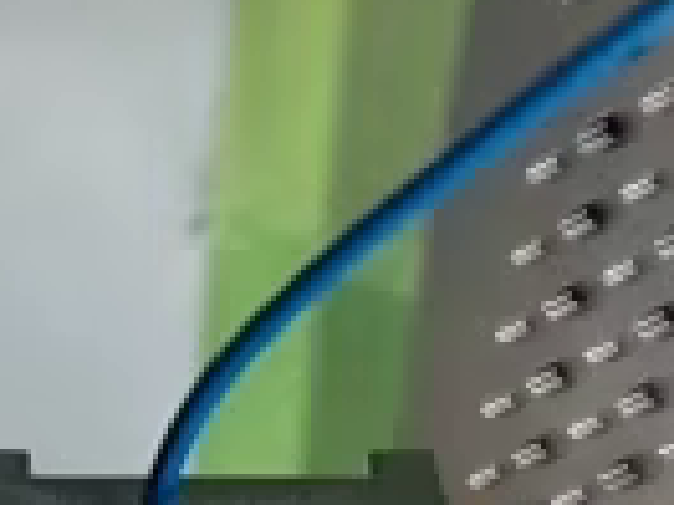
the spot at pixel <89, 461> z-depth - 40 centimeters
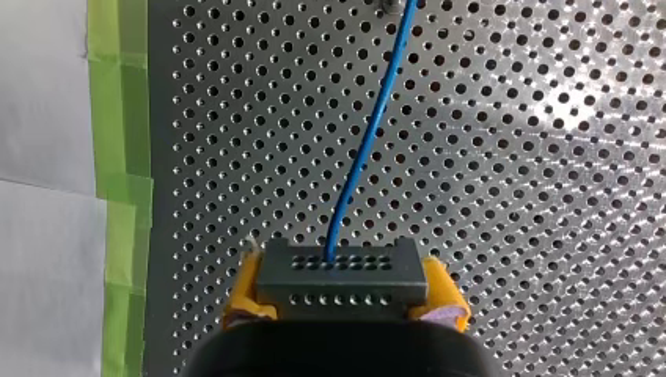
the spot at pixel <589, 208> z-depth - 39 centimeters
